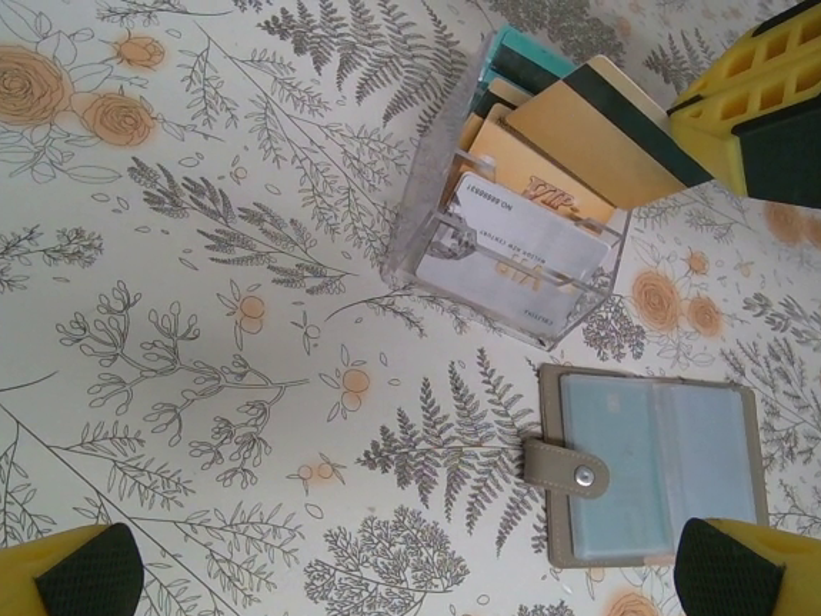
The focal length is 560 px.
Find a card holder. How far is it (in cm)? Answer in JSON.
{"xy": [666, 450], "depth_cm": 31.1}
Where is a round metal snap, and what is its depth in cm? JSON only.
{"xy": [583, 472], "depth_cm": 27.1}
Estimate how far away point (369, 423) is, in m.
0.257
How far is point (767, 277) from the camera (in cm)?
40.3
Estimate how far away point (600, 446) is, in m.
0.294
